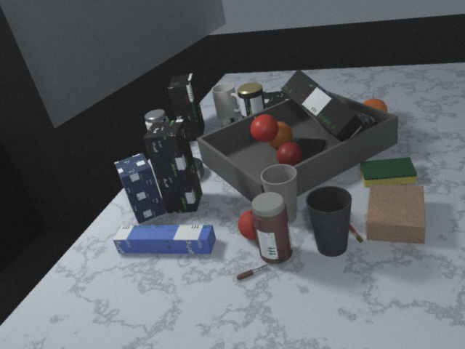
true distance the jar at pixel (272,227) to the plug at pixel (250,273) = 10.0 centimetres
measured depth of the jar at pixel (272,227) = 77.1 centimetres
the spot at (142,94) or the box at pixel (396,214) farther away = the spot at (142,94)
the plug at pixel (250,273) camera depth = 80.6 centimetres
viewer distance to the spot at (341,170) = 103.0 centimetres
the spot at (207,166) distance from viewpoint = 116.7 centimetres
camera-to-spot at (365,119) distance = 106.3 centimetres
